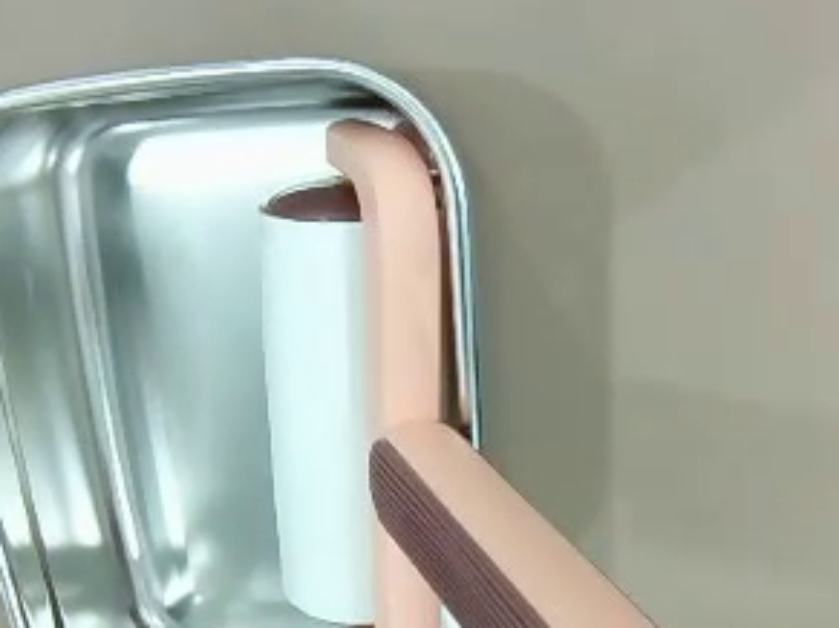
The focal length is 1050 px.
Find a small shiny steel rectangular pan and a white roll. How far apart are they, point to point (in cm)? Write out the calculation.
Small shiny steel rectangular pan: at (90, 203), depth ≈ 27.0 cm
White roll: at (315, 326), depth ≈ 22.5 cm
Difference in the image plane ≈ 7.9 cm
Depth difference = 27.0 - 22.5 = 4.5 cm
Straight-line distance = √(difference in the image plane² + depth difference²) = √(7.9² + 4.5²) = 9.1 cm
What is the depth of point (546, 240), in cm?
25.9
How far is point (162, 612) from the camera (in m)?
0.313
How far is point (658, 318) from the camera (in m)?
0.261
